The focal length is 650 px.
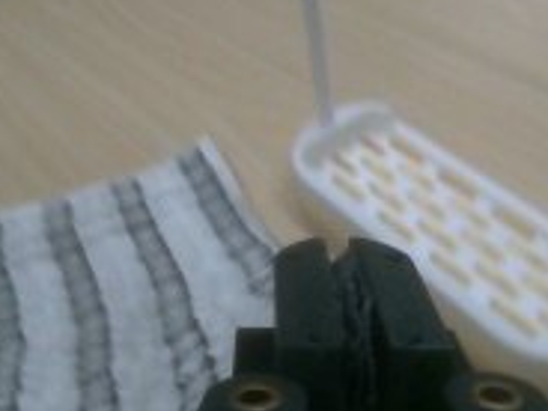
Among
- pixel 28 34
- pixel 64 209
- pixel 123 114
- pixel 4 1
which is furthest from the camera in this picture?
pixel 4 1

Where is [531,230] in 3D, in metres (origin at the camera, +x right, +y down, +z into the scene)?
(0.107, 0.011, 0.267)

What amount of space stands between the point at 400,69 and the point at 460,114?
51 millimetres

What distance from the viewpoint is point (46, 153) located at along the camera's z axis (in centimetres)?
36.1

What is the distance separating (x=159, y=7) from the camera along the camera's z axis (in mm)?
457

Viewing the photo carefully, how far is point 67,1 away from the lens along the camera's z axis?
481 mm

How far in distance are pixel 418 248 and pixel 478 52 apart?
166 mm

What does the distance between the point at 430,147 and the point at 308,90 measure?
93mm

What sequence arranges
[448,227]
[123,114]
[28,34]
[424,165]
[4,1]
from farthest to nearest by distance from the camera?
1. [4,1]
2. [28,34]
3. [123,114]
4. [424,165]
5. [448,227]

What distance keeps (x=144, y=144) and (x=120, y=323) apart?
0.385 feet

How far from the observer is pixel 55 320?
27.9 centimetres

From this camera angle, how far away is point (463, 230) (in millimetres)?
272

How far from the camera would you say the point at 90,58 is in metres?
0.423

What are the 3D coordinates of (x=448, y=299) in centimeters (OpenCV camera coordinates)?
(6.4, 3.5, 23.7)

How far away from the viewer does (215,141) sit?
1.149 ft

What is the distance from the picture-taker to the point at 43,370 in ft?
0.858

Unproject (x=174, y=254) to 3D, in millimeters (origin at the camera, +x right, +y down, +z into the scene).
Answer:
(-46, 23, 296)

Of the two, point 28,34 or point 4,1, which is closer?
point 28,34

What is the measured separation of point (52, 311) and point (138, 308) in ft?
0.130

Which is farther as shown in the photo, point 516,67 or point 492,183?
point 516,67

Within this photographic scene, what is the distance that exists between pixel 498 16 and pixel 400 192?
17.4cm

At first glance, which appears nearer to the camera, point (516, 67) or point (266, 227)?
point (266, 227)

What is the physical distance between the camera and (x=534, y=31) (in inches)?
15.18
